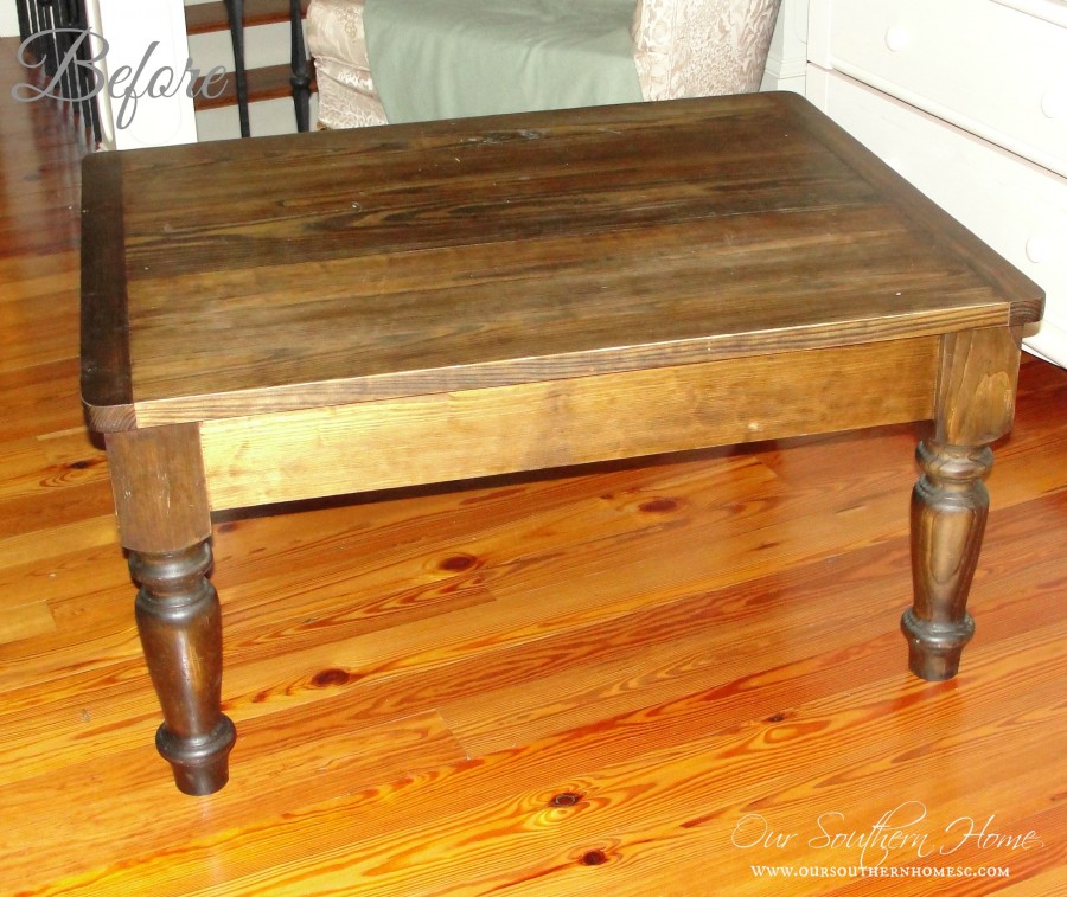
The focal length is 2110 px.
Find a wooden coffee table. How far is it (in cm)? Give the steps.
Position in the image: (523, 335)
Endpoints: (82, 371), (1035, 293)
Span in pixels = √((1035 − 82)² + (371 − 293)²) = 956 px
True span ≈ 104.0 cm
Distance = focal length × true span / span in pixels = 2110 × 104.0 / 956 = 229.5 cm
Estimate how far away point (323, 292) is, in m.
2.298
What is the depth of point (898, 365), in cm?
229.1
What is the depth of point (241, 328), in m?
2.228
